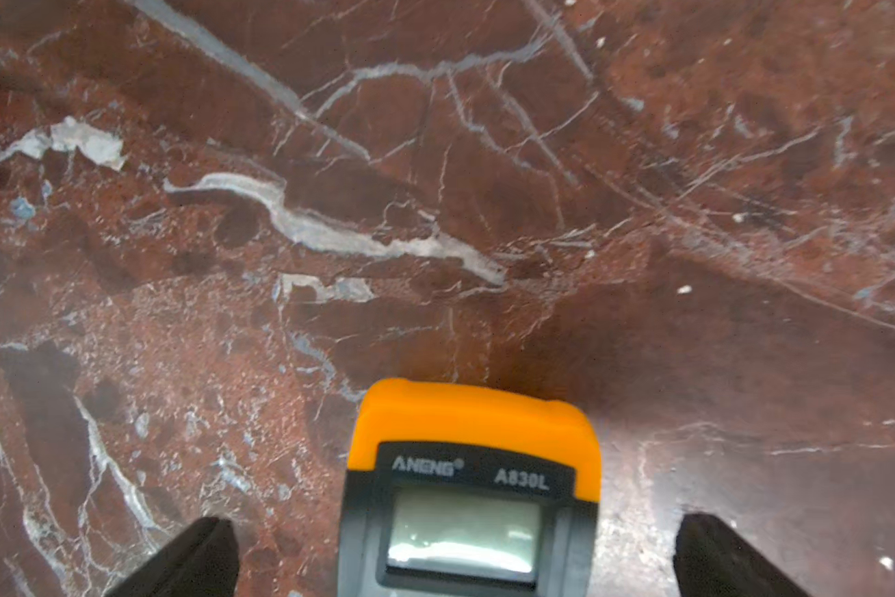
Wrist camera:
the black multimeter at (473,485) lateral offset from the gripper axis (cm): right: 0.5
